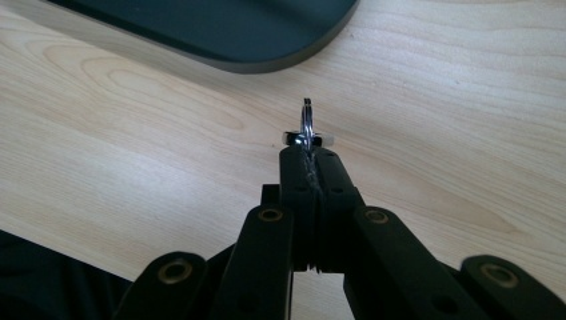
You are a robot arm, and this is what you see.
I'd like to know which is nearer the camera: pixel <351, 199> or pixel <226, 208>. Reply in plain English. Looks like pixel <351, 199>.
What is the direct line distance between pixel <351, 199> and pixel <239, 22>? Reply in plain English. Estimated: 16.1 cm.
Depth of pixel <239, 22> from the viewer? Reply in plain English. About 19.3 cm.
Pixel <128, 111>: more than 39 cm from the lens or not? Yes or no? no
